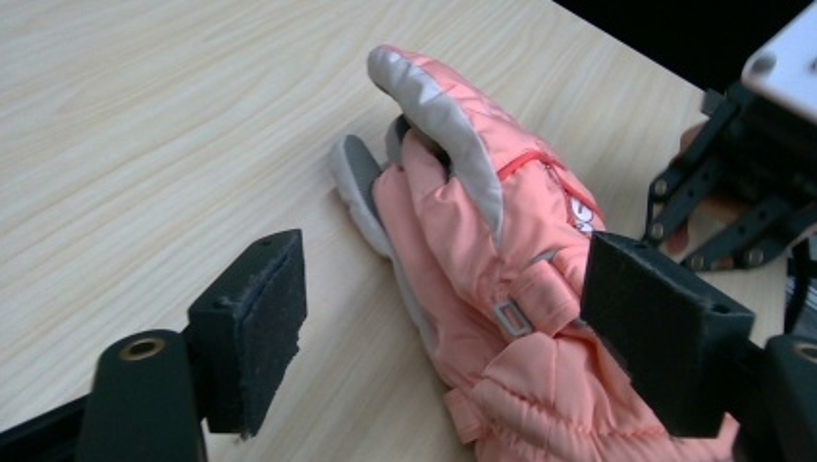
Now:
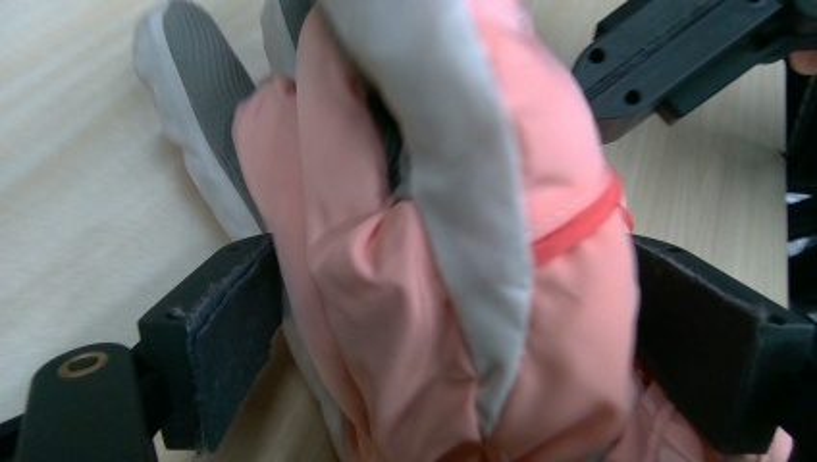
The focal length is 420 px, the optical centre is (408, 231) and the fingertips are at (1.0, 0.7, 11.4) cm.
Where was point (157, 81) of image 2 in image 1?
[340, 173]
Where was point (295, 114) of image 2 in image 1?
[404, 178]
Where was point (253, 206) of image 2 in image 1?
[383, 227]
